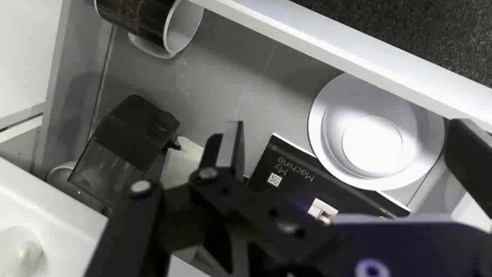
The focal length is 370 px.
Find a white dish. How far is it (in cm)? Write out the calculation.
Location: (375, 133)
Edge pixels: (310, 111), (431, 167)
Span in the image = √((431 − 310)² + (167 − 111)²) = 133 px
Actual span ≈ 16.4 cm
Distance = focal length × actual span / span in the image = 370 × 16.4 / 133 = 45.6 cm
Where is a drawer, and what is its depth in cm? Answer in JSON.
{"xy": [266, 51], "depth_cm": 48.9}
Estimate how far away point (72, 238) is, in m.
0.413
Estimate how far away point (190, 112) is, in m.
0.549
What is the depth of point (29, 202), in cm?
41.9
